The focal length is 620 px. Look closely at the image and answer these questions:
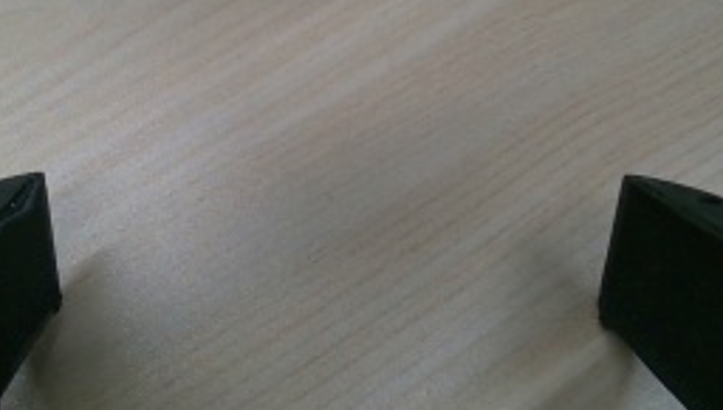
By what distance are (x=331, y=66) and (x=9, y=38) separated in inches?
2.66

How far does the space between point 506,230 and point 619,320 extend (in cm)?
2.3

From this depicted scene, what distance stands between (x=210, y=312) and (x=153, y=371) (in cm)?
1.3

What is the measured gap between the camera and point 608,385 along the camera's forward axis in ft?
0.345

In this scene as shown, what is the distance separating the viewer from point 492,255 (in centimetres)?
11.1

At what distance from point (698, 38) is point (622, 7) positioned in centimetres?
1.6

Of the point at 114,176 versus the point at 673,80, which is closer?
the point at 114,176

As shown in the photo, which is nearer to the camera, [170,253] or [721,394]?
[721,394]

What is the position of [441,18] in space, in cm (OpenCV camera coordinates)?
(1.7, -3.9, 13.1)

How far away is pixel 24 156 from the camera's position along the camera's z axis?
108 mm

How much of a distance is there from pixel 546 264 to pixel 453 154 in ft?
0.083

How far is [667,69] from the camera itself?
0.431 feet

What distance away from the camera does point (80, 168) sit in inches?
4.27

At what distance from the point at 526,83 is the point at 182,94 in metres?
0.068

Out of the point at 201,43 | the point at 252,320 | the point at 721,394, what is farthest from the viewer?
the point at 201,43

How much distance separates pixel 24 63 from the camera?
116mm

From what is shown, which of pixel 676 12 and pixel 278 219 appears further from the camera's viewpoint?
pixel 676 12

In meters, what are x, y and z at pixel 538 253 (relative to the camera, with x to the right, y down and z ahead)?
(0.030, 0.008, 0.112)

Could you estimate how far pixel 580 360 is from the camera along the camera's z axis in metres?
0.106

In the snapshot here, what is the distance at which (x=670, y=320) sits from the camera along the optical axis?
3.33 inches

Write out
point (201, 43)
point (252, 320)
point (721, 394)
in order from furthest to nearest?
1. point (201, 43)
2. point (252, 320)
3. point (721, 394)

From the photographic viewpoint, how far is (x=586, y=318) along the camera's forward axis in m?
0.109

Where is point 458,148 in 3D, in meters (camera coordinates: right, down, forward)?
(0.018, -0.011, 0.119)
